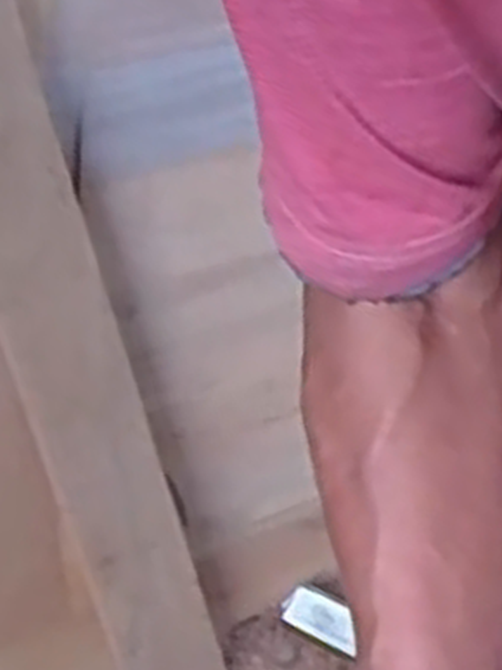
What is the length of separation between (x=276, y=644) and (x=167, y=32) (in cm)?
63.0

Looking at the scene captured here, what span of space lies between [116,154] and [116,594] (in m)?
0.392

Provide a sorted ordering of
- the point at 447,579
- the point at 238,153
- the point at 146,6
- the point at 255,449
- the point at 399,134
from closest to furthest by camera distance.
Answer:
the point at 399,134
the point at 447,579
the point at 146,6
the point at 238,153
the point at 255,449

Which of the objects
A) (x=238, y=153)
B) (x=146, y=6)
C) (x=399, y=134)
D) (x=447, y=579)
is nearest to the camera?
(x=399, y=134)

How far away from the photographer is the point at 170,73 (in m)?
1.040

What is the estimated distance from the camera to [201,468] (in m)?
1.208

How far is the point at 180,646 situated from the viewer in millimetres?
1207

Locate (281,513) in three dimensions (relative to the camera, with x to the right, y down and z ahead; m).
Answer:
(0.031, 0.177, 1.272)

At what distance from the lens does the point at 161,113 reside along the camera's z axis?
1.042 m

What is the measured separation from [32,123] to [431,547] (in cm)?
60.1

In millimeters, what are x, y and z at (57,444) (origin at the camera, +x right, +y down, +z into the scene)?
(-157, 87, 1030)

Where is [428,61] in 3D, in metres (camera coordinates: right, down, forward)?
(0.049, -0.075, 0.329)

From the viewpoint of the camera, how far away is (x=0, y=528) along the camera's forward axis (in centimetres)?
117.4

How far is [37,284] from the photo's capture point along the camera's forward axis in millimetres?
989

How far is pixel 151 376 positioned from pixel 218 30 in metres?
0.318

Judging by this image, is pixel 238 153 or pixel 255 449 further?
pixel 255 449

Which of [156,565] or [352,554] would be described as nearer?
[352,554]

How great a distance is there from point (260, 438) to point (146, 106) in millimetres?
377

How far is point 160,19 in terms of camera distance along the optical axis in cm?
101.1

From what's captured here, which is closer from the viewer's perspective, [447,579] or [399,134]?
[399,134]

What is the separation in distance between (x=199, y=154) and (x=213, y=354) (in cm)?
19.6

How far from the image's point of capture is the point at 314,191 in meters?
0.389

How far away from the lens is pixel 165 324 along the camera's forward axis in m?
1.128
